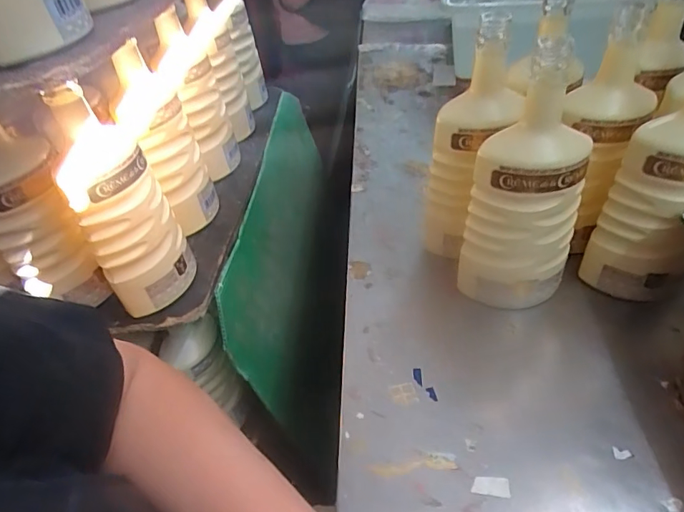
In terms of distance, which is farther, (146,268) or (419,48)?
(419,48)

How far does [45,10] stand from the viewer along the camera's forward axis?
32.7 centimetres

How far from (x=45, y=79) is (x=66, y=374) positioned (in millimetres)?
192

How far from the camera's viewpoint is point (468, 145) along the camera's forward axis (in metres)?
0.474

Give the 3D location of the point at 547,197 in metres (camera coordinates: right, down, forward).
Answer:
(0.177, -0.050, 0.417)

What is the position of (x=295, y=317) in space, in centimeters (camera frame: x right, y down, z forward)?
(-7.4, 9.7, 76.0)

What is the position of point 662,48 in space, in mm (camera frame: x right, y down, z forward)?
(345, -224, 520)

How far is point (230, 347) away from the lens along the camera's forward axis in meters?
0.558

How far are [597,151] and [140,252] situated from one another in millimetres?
455

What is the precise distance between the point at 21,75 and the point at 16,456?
24.6 cm

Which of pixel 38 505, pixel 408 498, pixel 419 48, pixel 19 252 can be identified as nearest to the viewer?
pixel 38 505

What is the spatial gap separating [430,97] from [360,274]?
18.59 inches

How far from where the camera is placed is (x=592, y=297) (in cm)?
52.1

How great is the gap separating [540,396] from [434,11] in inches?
35.56

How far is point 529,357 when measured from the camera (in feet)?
1.517

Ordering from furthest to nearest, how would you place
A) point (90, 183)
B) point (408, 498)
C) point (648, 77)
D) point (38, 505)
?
1. point (648, 77)
2. point (90, 183)
3. point (408, 498)
4. point (38, 505)

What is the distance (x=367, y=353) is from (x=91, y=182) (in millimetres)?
291

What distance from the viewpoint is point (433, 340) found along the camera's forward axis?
482 millimetres

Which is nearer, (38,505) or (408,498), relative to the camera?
(38,505)

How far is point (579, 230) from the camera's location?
53.0 centimetres

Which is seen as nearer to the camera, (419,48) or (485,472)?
(485,472)

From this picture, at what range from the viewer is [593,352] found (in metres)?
0.462

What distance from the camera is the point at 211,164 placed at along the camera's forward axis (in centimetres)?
67.0
